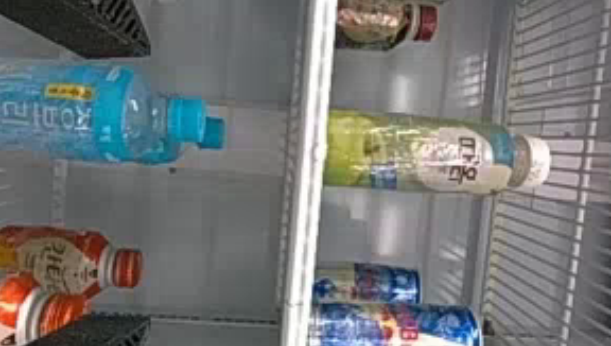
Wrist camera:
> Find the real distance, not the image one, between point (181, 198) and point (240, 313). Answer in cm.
Measured in 3D, the distance from point (181, 198) to point (240, 313) is 17.0 cm.
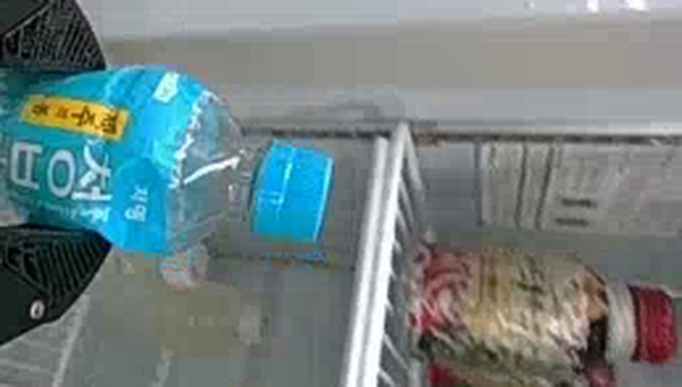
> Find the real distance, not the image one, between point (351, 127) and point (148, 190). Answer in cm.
Measured in 3D, the distance from point (351, 127) to point (148, 190) is 19.1 cm.
